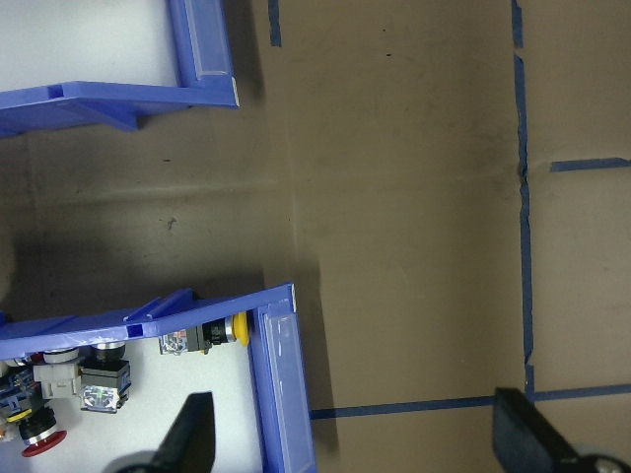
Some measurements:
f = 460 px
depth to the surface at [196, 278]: 18.0 inches
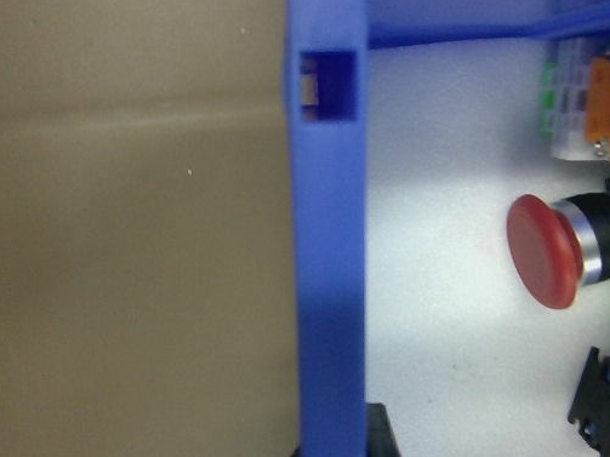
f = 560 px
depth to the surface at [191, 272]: 11.1 inches
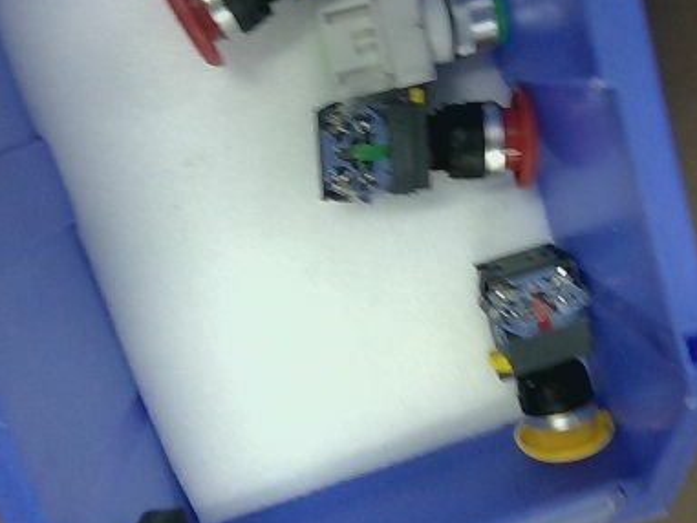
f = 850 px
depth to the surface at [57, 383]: 10.8 inches
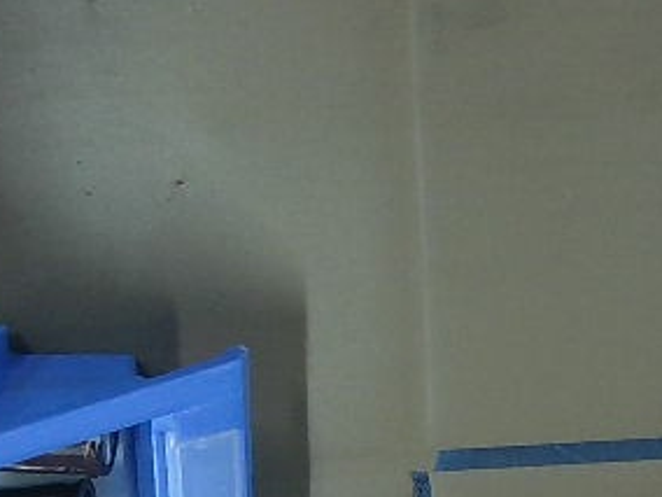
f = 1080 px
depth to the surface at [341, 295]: 17.7 inches
